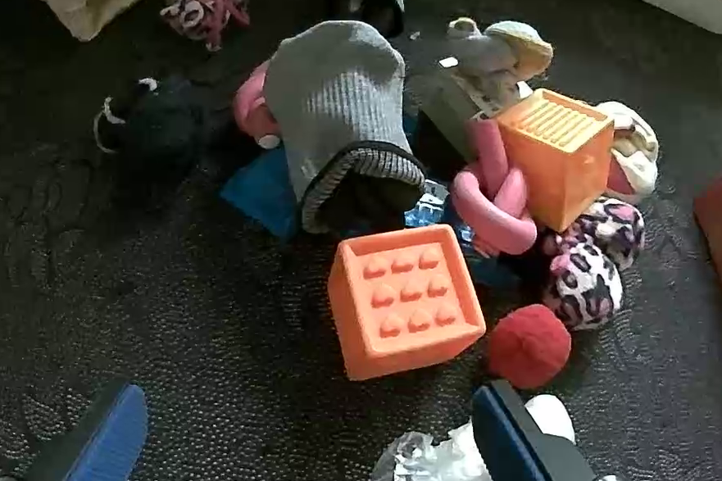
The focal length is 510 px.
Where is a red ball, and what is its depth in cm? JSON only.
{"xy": [530, 340], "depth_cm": 21.3}
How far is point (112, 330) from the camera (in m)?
0.240
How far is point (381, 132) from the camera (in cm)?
21.2
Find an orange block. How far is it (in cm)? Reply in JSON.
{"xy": [403, 300], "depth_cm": 20.7}
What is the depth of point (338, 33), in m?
0.215
